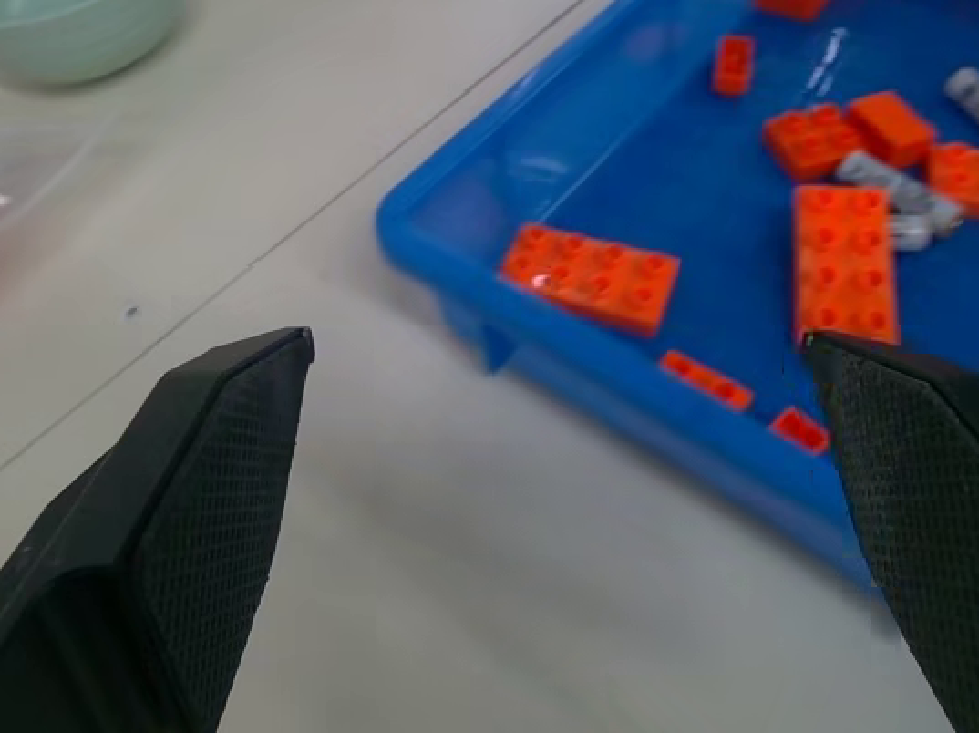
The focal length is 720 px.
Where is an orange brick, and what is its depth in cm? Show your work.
Location: (896, 132)
Edges: (857, 100), (921, 157)
Apparent span = √((921 - 857)² + (157 - 100)²) = 86 px
Physical span ≈ 3.5 cm
Distance = focal length × physical span / apparent span = 720 × 3.5 / 86 = 29.3 cm
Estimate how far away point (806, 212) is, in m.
0.26
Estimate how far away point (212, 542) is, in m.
0.07
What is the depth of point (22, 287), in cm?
30.7
